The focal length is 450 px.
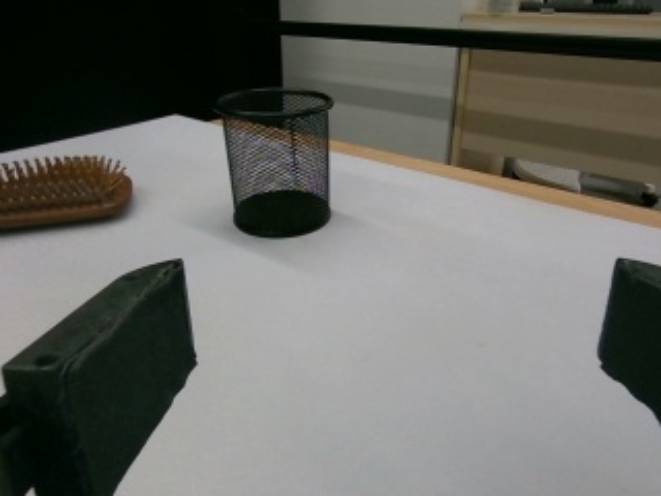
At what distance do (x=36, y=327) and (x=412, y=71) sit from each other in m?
1.436

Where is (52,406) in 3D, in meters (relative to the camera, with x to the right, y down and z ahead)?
(-0.035, 0.020, 0.059)

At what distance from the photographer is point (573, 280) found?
29.6cm

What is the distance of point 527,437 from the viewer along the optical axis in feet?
0.627

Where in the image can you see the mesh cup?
(275, 160)

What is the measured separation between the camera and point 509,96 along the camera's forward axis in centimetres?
135.2

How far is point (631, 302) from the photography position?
80 millimetres

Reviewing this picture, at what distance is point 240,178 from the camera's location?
1.131 feet

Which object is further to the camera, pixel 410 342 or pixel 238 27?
pixel 238 27

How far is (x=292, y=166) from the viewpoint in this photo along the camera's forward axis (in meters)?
0.330

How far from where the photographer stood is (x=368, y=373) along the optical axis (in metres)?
0.228

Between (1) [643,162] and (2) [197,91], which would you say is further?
(2) [197,91]

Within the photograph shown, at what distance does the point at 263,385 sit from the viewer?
0.223m

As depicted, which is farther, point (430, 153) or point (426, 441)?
point (430, 153)

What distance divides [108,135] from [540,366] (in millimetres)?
606

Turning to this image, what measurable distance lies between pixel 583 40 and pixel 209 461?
108.9 centimetres

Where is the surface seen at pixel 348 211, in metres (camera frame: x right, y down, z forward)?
(0.016, -0.032, 0.398)

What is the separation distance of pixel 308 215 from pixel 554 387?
0.697ft

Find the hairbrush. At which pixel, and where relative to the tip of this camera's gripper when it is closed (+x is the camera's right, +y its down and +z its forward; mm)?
(38, 195), offset (-254, -50, 268)
